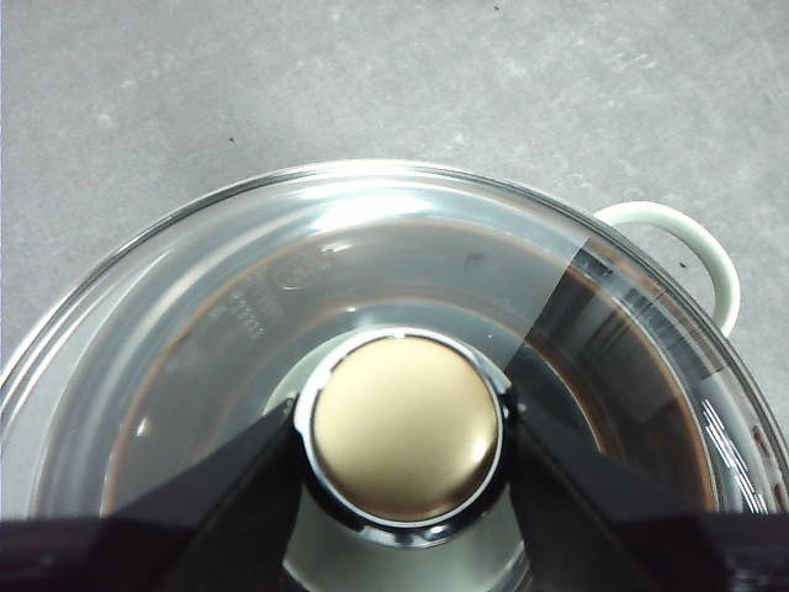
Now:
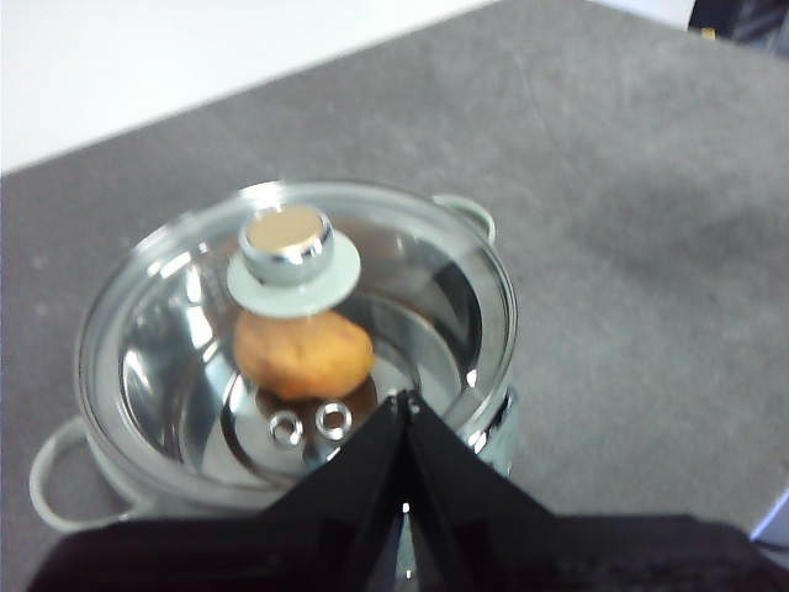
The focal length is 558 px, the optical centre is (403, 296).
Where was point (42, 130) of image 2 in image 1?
out of view
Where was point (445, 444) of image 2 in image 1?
on the gripper
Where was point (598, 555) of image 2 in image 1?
on the gripper
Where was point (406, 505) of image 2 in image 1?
on the gripper
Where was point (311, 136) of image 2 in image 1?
out of view
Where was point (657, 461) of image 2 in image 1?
out of view
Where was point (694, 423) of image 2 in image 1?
out of view
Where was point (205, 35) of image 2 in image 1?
out of view
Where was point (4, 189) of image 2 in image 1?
out of view
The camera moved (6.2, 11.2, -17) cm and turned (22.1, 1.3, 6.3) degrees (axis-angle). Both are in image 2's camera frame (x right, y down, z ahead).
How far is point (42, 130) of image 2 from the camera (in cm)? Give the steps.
In image 1: out of view, so can't triangulate
Estimated depth ≈ 66.0 cm
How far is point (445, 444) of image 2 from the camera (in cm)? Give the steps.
In image 1: it moves with the camera, so can't triangulate
Estimated depth ≈ 10.1 cm
